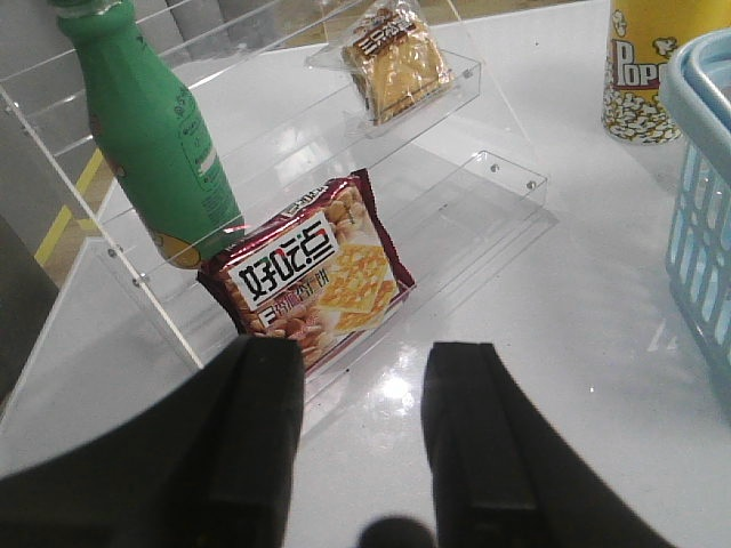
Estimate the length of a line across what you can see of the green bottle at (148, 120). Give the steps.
Physical span ≈ 6.4 cm
Edge pixels: (99, 145), (194, 98)
Span in pixels = sqrt((194 - 99)^2 + (145 - 98)^2) = 106 px
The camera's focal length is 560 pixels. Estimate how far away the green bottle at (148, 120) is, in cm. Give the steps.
Distance from the camera = focal length * physical span / span in pixels = 560 * 6.4 / 106 = 33.8 cm
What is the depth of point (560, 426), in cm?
39.2
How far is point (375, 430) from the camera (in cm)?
41.0
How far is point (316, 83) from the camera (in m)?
0.787
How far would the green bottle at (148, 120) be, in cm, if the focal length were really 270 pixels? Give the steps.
Distance from the camera = focal length * physical span / span in pixels = 270 * 6.4 / 106 = 16.3 cm
